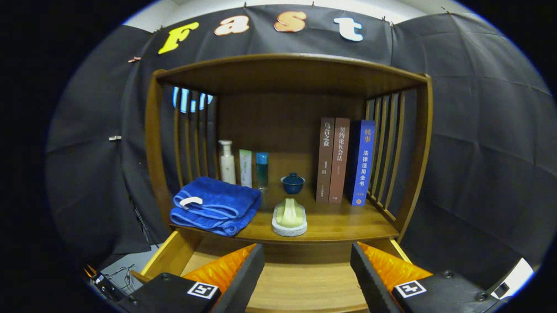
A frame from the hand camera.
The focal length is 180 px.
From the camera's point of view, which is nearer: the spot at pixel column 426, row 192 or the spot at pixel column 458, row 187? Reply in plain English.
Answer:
The closer one is the spot at pixel column 458, row 187.
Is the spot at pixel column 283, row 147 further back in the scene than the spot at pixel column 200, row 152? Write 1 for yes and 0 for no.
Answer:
1
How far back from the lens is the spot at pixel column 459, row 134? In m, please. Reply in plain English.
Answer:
Around 0.490 m.
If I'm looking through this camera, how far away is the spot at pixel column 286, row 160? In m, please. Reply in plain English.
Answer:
I'd say 0.646 m.
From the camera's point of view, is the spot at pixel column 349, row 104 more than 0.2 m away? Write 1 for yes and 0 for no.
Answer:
1
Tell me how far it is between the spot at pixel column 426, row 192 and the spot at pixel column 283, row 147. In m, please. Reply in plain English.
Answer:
Just about 0.751 m.
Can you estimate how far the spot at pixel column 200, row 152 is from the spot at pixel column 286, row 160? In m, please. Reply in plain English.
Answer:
It's about 0.298 m.
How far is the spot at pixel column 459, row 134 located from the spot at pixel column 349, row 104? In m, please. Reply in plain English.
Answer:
Straight line: 0.547 m.
